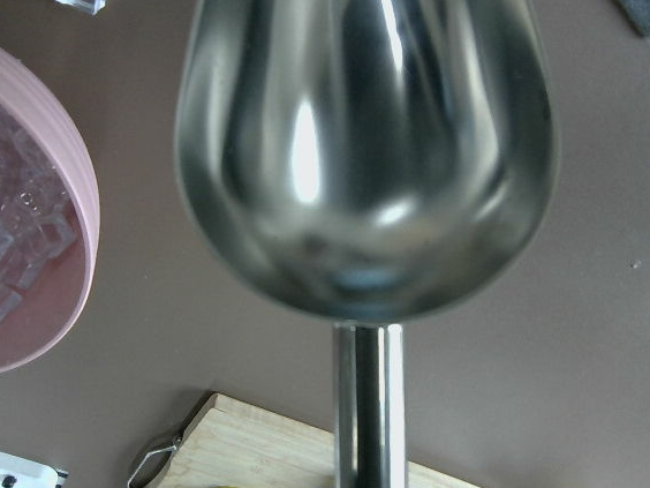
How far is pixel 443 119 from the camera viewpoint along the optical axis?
0.510 feet

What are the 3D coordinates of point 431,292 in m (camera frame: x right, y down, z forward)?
(0.031, 0.014, 0.154)

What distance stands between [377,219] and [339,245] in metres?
0.012

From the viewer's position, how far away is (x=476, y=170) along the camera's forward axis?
0.158 metres

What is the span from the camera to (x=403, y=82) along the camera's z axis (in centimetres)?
15.1

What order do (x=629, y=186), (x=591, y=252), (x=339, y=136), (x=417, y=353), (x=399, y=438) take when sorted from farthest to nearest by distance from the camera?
(x=417, y=353) → (x=591, y=252) → (x=629, y=186) → (x=339, y=136) → (x=399, y=438)

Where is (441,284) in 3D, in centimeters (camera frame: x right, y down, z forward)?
(3.4, 1.2, 15.4)

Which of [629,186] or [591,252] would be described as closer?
[629,186]

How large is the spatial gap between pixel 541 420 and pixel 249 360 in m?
0.273

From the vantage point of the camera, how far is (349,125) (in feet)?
0.473

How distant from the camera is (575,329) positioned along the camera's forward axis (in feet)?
1.405

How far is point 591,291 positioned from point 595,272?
18mm

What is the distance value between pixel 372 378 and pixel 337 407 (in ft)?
0.039

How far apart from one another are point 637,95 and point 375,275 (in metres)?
0.270

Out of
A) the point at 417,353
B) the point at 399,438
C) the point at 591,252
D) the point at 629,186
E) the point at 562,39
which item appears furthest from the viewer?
the point at 417,353

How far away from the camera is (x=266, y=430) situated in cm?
45.3

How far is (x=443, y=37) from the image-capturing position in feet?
0.548

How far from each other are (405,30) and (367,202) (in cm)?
5.6

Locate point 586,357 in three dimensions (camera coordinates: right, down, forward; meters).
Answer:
(0.217, 0.094, 0.447)

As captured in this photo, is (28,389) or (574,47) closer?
(574,47)

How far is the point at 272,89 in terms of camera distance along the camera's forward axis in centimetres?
14.8

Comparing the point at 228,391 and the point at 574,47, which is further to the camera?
the point at 228,391

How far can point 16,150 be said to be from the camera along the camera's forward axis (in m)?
0.289
